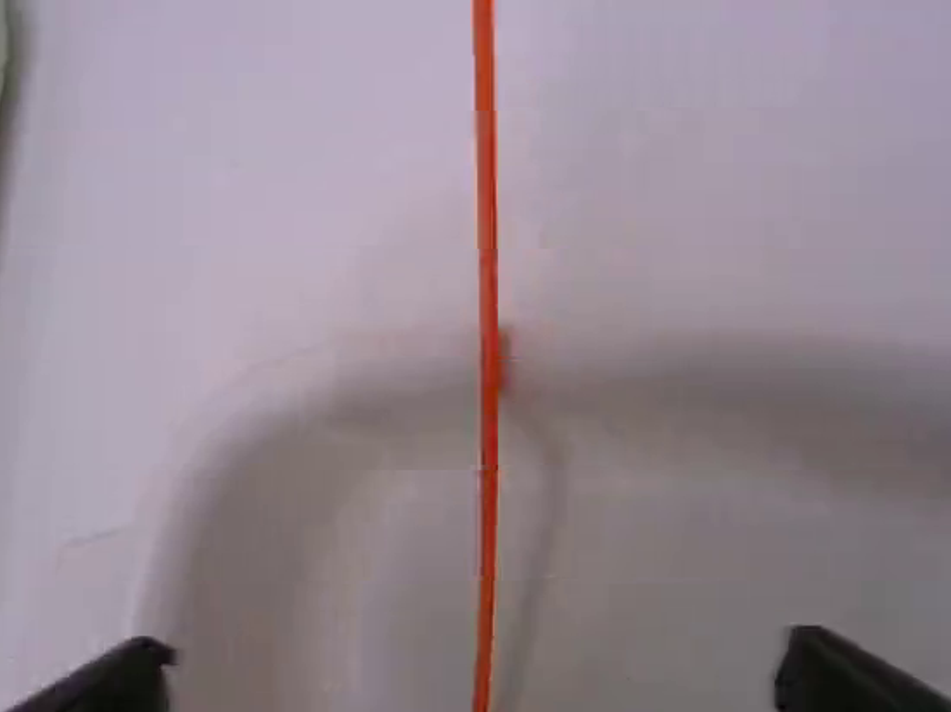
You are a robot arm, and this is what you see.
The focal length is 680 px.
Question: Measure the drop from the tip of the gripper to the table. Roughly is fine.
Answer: Around 51 mm

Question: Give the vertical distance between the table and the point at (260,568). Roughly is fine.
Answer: Around 18 mm

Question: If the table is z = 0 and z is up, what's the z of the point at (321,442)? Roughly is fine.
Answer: Around 25 mm

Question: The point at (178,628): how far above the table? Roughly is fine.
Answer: Around 34 mm

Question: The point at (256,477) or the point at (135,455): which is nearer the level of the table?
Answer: The point at (135,455)

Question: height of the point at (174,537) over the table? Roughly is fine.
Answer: Around 38 mm

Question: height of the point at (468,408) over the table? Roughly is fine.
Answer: Around 23 mm

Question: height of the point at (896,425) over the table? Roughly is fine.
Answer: Around 16 mm

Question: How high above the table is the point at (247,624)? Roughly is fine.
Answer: Around 17 mm

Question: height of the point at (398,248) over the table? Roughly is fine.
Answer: Around 0 mm

